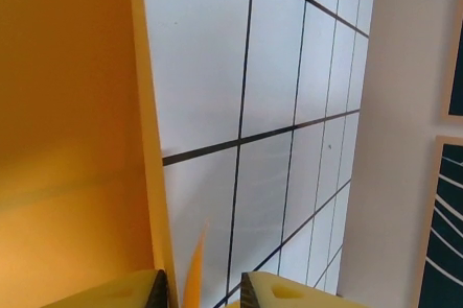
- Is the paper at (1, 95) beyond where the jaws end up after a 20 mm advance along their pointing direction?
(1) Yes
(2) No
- 1
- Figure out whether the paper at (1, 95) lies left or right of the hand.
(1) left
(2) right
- 1
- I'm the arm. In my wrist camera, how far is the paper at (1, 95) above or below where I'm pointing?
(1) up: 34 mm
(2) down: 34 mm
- 1
